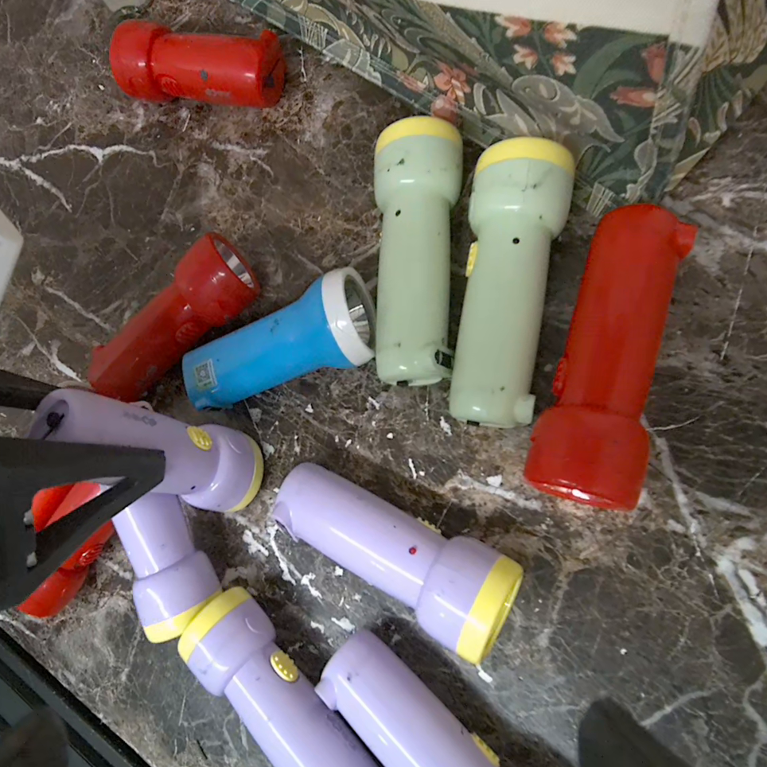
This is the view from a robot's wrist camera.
<question>Which side of the lilac flashlight at pixel x=453, y=578, left or right from the camera's view, can a gripper come in from sideways with no risk of bumping the blue flashlight at pixel x=316, y=336?
A: left
B: right</question>
<answer>B: right</answer>
<question>If this photo were flipped horizontally, would the lilac flashlight at pixel x=453, y=578 appear on the left or right side of the gripper?
A: left
B: right</question>
<answer>A: left</answer>
